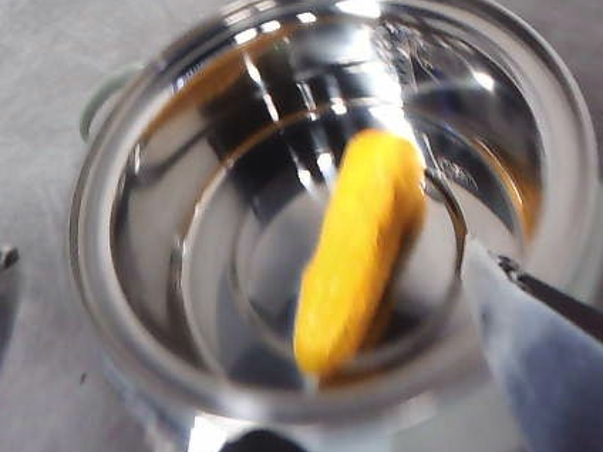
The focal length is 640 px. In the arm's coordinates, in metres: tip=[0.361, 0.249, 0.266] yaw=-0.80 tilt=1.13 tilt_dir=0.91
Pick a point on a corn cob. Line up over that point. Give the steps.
Corn cob: pixel (360, 250)
Where the gripper would land: (342, 448)
Error right in the image ≈ 0.012 m
Error up in the image ≈ 0.098 m
Image right, in the arm's axes = (cos(yaw), sin(yaw)) = (cos(-0.80), sin(-0.80)) = (0.697, -0.717)
Image up, in the arm's axes = (-sin(yaw), cos(yaw)) = (0.717, 0.697)
Move = error right × image right + error up × image up = 0.012 × (0.697, -0.717) + 0.098 × (0.717, 0.697) = (0.079, 0.060) m
New position = tip + move = (0.361, 0.249) + (0.079, 0.060) = (0.440, 0.309) m
Length of the move = √(0.079² + 0.060²) = 0.099 m
Lined up to begin with (within 0.02 m)? 0.099 ≥ 0.02, so no
